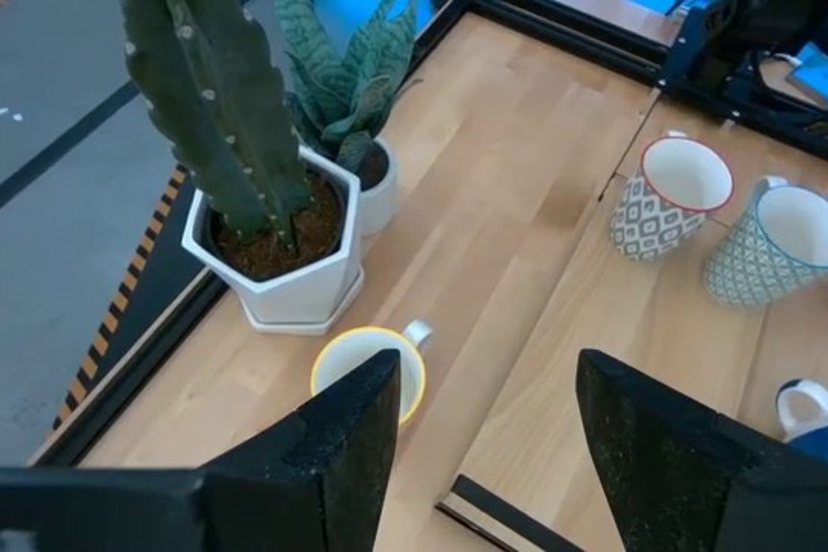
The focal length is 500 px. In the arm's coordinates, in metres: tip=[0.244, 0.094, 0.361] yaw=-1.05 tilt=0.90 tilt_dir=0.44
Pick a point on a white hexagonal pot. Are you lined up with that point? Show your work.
White hexagonal pot: at (295, 304)
Going straight down, the gripper lands at: (412, 527)
Gap right in the picture ≈ -0.110 m
Gap up in the picture ≈ 0.167 m
Picture right, in the arm's axes = (cos(yaw), sin(yaw)) = (cos(-1.05), sin(-1.05)) = (0.498, -0.867)
Picture up, in the arm's axes = (-sin(yaw), cos(yaw)) = (0.867, 0.498)
Move = gap right · picture right + gap up · picture up = -0.110 · (0.498, -0.867) + 0.167 · (0.867, 0.498) = (0.090, 0.179) m
Target = tip + move = (0.244, 0.094) + (0.090, 0.179) = (0.334, 0.273) m
Length of the move = √(0.090² + 0.179²) = 0.200 m
Lined up (within 0.02 m)? 0.200 ≥ 0.02, so no
